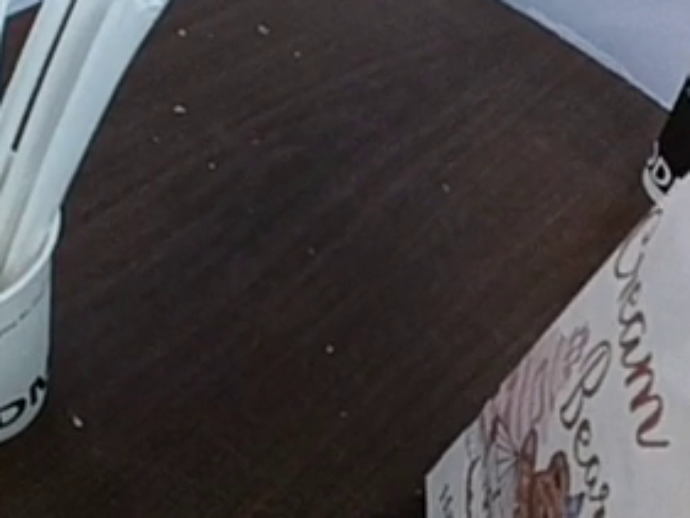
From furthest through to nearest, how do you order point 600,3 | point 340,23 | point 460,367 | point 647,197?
1. point 600,3
2. point 340,23
3. point 647,197
4. point 460,367

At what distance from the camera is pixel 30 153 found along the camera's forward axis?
276 millimetres

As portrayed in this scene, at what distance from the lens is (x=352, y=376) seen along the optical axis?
1.321ft

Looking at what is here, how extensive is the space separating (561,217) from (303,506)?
266 mm

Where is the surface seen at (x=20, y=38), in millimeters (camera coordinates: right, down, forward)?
(-222, -156, 530)

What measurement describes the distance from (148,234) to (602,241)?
28.0 centimetres

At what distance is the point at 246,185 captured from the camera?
18.74 inches

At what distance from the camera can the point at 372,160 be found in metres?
0.513

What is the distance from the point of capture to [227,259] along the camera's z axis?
17.20 inches

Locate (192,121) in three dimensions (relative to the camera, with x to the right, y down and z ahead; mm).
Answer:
(-94, -86, 504)

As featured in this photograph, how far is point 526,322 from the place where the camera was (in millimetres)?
451

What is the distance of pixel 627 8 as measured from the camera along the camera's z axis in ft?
2.252

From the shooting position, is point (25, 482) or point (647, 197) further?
point (647, 197)

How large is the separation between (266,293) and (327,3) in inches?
11.68

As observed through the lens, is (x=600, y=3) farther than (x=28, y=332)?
Yes

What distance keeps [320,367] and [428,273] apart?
93 mm

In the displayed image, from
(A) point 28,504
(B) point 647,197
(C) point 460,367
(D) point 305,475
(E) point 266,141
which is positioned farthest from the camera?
(B) point 647,197

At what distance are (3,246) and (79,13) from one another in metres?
0.104

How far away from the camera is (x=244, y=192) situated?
1.547 feet

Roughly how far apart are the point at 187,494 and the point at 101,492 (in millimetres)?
38

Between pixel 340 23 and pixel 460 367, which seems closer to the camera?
pixel 460 367

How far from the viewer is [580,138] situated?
0.581 m

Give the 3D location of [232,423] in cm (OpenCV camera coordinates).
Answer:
(-5.2, 7.5, 37.3)
